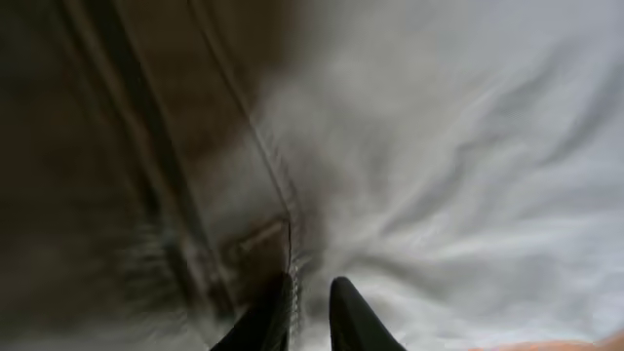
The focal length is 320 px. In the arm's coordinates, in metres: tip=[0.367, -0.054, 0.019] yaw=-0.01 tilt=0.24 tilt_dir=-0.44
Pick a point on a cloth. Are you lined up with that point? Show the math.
Cloth: at (440, 146)
Where the gripper would land: (300, 250)
Error right in the image ≈ 0.051 m
Error up in the image ≈ 0.031 m
Image right, in the arm's axes = (cos(yaw), sin(yaw)) = (cos(-0.01), sin(-0.01)) = (1.000, -0.010)
Image up, in the arm's axes = (-sin(yaw), cos(yaw)) = (0.010, 1.000)
Move = error right * image right + error up * image up = 0.051 * (1.000, -0.010) + 0.031 * (0.010, 1.000) = (0.051, 0.030) m
Goal = tip + move = (0.367, -0.054) + (0.051, 0.030) = (0.418, -0.024) m
Distance to move = sqrt(0.051^2 + 0.030^2) = 0.059 m
Lined up (within 0.02 m)? 0.059 >= 0.02, so no
